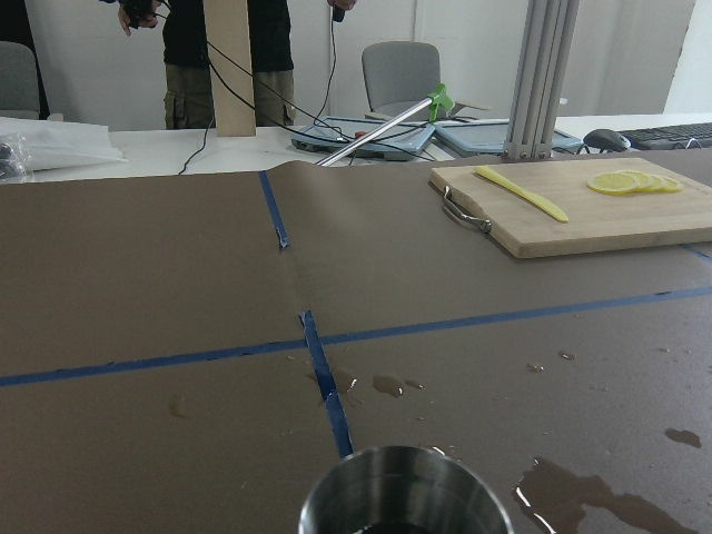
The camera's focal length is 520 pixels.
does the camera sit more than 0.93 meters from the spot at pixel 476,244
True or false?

false

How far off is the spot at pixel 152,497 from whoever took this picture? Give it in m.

0.257 meters

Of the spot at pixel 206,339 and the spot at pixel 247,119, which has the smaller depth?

the spot at pixel 206,339

